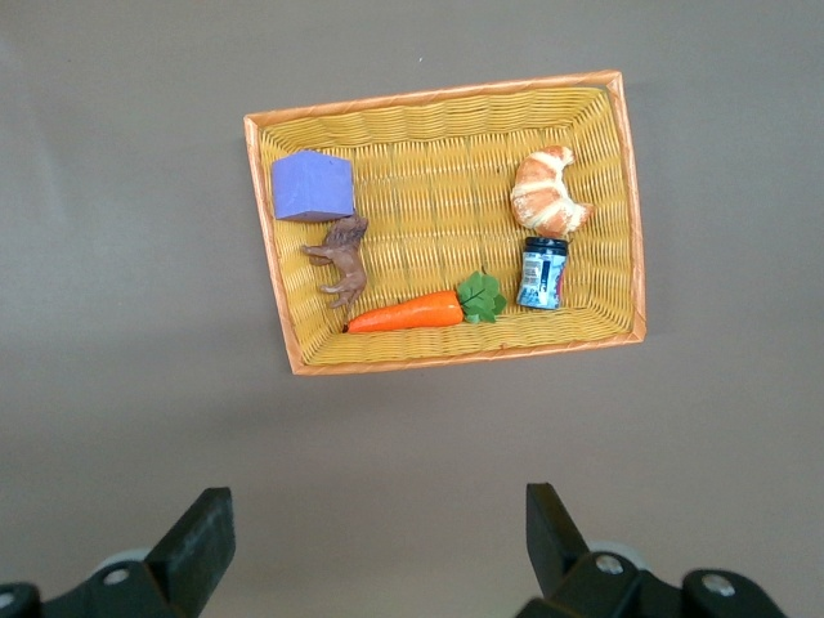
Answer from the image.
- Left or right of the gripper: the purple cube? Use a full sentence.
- Relative to the gripper, the purple cube is on the left.
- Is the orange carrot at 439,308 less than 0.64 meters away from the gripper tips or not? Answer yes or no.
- Yes
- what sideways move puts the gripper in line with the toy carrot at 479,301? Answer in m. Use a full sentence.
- Taken left-right from the claw, the toy carrot at 479,301 is located 0.09 meters right.
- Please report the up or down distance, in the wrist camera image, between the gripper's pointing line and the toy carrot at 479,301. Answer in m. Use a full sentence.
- The vertical component of the toy carrot at 479,301's offset from the gripper axis, in the wrist image, is 0.02 meters up.
